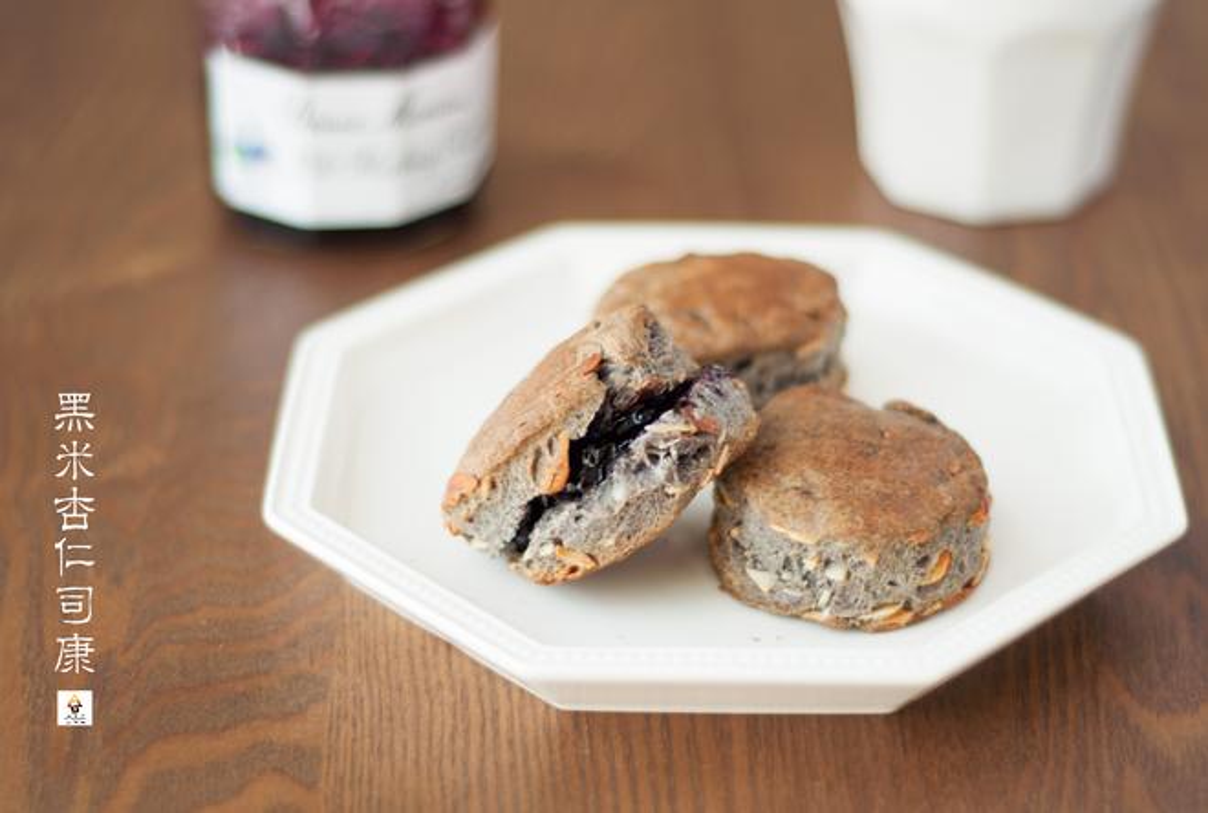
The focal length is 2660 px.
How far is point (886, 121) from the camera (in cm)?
72.7
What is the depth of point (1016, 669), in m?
0.566
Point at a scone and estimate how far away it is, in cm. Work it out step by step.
Pixel: (595, 449)
Endpoints: (471, 541), (720, 368)
Size in pixels = sqrt((720 - 471)**2 + (541 - 368)**2) = 303 px
Real size ~ 6.2 cm
Distance = focal length * real size / size in pixels = 2660 * 6.2 / 303 = 54.4 cm
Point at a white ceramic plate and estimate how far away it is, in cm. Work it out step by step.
Pixel: (667, 597)
Endpoints: (271, 473), (1172, 473)
Size in pixels = 1172 - 271 = 901 px
Real size ~ 20.3 cm
Distance = focal length * real size / size in pixels = 2660 * 20.3 / 901 = 59.9 cm
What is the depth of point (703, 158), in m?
0.768
